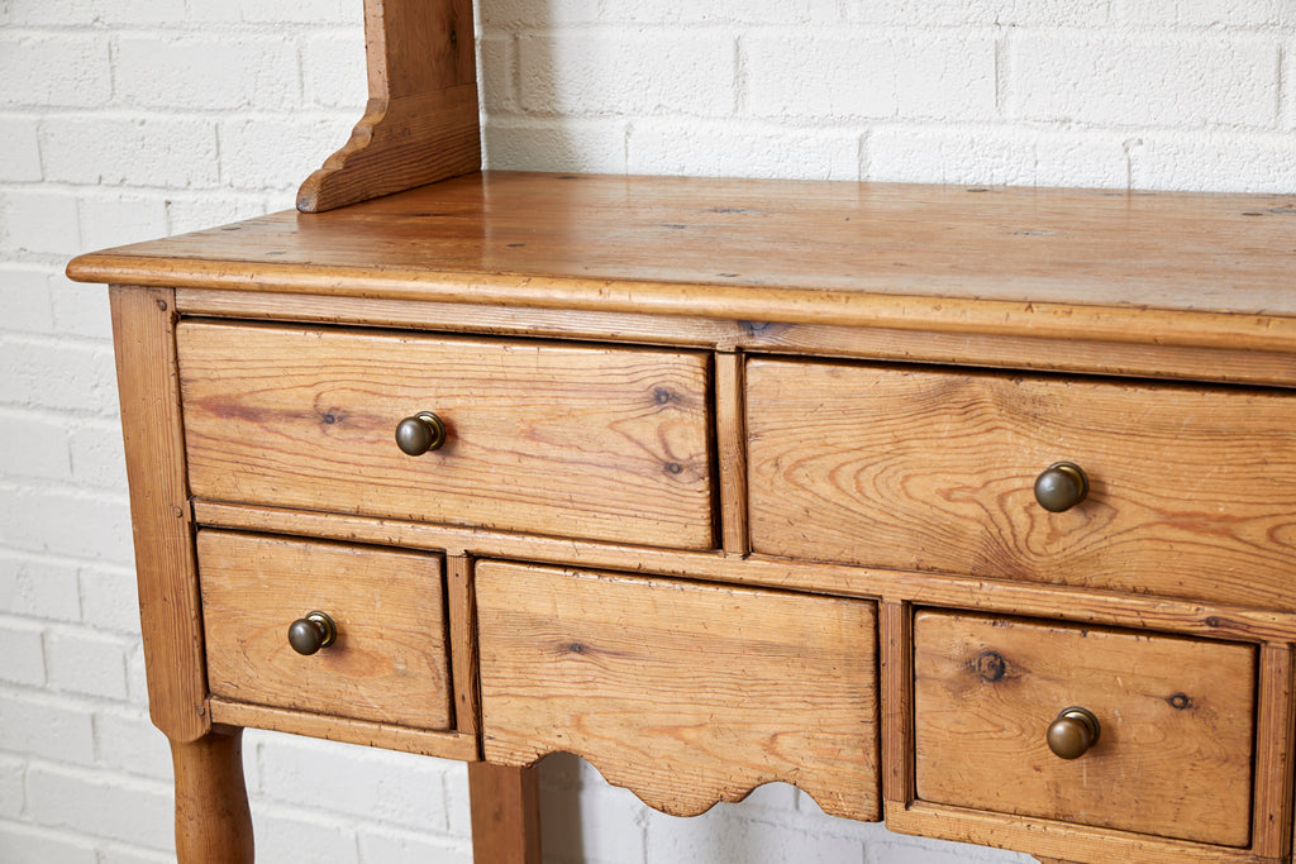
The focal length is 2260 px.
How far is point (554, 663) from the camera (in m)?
1.559
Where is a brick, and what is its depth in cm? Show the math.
Position in the image: (1146, 80)
Edges: (1014, 75), (1276, 86)
Size in the image = √((1276 − 1014)² + (86 − 75)²) = 262 px
Actual size ≈ 21.0 cm
Distance = focal length × actual size ÷ size in the image = 2260 × 21.0 ÷ 262 = 181.1 cm
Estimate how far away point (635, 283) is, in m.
1.447
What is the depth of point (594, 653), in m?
1.544
